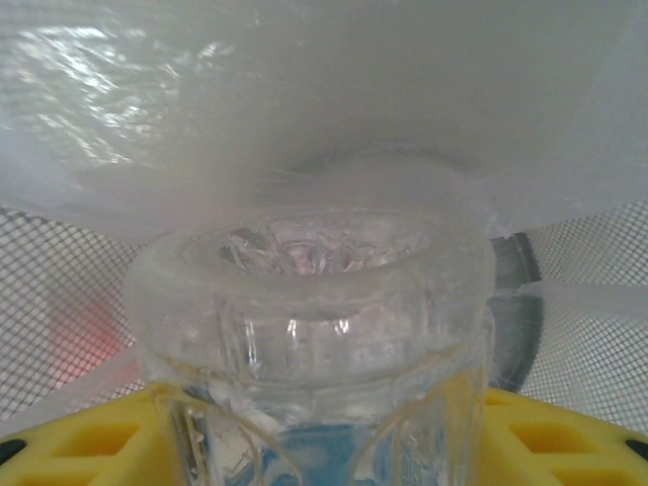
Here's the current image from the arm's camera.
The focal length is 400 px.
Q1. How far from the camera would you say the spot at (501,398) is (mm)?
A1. Around 79 mm.

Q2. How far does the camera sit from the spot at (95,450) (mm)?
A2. Around 70 mm.

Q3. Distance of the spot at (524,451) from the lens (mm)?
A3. Around 61 mm.

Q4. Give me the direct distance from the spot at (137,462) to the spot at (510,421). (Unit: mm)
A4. Around 62 mm.

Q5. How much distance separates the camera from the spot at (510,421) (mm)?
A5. Around 70 mm.

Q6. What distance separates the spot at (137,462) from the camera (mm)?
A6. Around 58 mm.

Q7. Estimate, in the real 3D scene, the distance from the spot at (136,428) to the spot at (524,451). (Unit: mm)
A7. Around 64 mm.

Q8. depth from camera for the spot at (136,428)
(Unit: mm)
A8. Around 69 mm.

